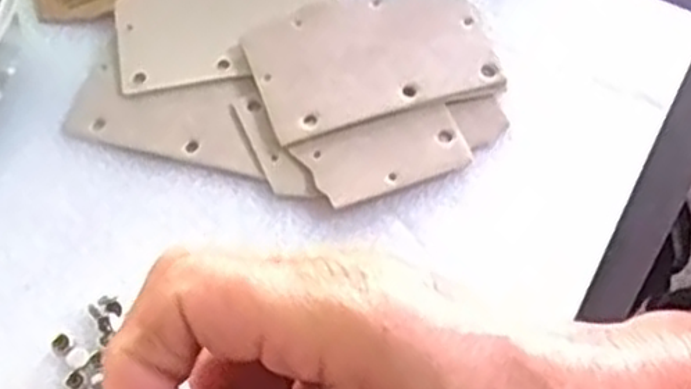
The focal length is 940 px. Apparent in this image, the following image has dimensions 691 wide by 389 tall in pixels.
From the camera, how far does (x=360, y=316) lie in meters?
0.20

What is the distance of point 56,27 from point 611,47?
21.0 cm

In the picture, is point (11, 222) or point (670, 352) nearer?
point (670, 352)

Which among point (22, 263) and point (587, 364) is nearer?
point (587, 364)

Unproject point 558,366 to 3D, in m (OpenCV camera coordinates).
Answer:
(0.047, 0.037, 0.206)

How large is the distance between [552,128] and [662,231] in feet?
0.17

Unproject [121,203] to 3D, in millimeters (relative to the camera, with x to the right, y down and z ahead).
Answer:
(-77, 3, 326)

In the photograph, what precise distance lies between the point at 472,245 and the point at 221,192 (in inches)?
3.41

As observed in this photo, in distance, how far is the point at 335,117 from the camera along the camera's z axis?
32.4 centimetres

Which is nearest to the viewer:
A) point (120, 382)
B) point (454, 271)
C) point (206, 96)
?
point (120, 382)

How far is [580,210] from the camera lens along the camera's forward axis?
0.32 metres

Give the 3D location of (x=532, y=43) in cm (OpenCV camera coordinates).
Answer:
(6.8, -5.5, 34.3)

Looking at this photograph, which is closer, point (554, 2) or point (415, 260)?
point (415, 260)

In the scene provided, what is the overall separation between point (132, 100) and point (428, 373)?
189 mm

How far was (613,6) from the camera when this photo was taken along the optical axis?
0.35 metres

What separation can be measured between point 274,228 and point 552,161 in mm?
98

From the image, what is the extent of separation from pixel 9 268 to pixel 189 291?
0.14m

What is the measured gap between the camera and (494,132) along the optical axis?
327mm

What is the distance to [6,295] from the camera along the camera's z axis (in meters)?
0.31

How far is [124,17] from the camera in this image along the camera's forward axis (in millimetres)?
355

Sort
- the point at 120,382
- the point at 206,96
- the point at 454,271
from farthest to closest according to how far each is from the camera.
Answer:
the point at 206,96 → the point at 454,271 → the point at 120,382

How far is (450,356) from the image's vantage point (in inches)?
7.75

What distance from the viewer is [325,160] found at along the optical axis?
0.32 meters
